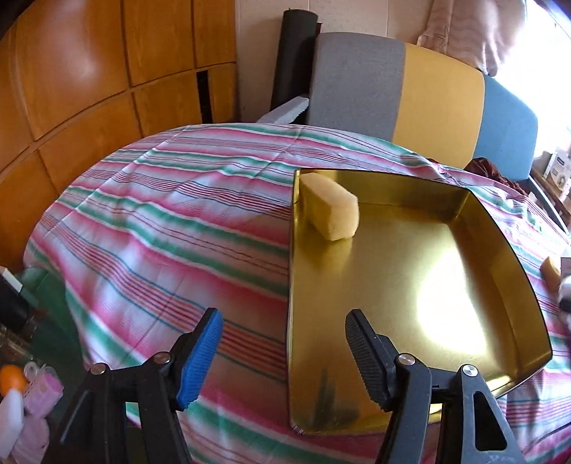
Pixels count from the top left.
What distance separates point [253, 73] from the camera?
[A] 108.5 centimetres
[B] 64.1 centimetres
A

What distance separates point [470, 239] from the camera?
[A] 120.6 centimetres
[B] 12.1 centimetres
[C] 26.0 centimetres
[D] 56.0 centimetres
C

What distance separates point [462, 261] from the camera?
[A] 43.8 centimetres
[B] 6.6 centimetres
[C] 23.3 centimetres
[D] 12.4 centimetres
C

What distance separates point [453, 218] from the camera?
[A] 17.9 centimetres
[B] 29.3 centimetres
B

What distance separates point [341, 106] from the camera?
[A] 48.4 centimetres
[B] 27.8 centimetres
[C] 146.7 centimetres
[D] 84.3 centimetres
D

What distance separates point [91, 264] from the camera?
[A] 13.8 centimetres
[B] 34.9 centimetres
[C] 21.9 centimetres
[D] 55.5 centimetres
C

